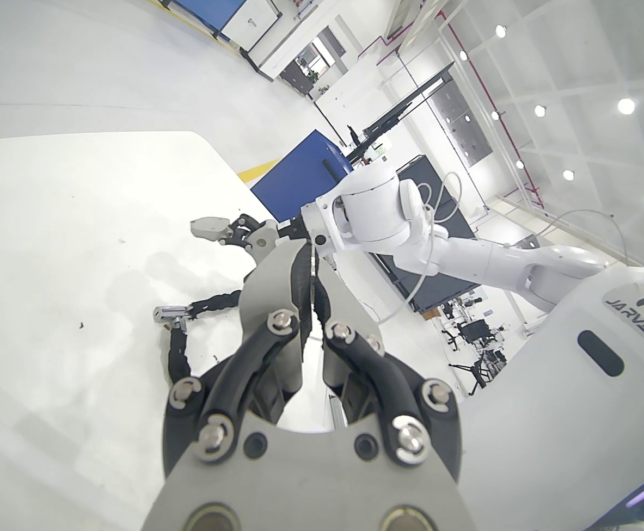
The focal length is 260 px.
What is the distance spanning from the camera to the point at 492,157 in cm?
619.7

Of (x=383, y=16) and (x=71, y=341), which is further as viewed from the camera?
(x=383, y=16)

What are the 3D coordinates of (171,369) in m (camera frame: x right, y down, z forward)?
(-0.176, 0.122, 0.293)

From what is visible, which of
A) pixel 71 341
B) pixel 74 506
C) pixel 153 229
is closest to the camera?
pixel 74 506

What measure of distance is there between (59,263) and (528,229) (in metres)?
7.626

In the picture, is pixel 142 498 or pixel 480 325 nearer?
pixel 142 498

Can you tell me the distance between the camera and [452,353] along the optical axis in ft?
18.473

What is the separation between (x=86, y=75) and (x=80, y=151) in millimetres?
1621

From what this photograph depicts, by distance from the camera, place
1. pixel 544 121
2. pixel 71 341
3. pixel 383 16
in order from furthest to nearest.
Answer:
pixel 383 16 → pixel 544 121 → pixel 71 341

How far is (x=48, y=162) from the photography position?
0.992 ft

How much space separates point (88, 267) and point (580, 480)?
0.624 meters

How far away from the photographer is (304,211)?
0.334m

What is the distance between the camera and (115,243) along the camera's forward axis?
1.089ft

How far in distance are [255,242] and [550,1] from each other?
525.0cm

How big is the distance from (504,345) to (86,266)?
681.2 centimetres

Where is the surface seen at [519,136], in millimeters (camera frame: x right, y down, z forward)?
(4316, -2805, 5534)

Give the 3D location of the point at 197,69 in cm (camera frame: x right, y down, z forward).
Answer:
(-136.8, -215.4, 269.0)

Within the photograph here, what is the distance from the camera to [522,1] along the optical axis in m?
3.337

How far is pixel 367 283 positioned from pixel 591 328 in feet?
10.998

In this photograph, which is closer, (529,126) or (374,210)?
(374,210)

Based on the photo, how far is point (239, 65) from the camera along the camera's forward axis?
4.366 metres

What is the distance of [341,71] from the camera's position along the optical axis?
6045mm

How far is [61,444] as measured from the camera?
0.189 meters
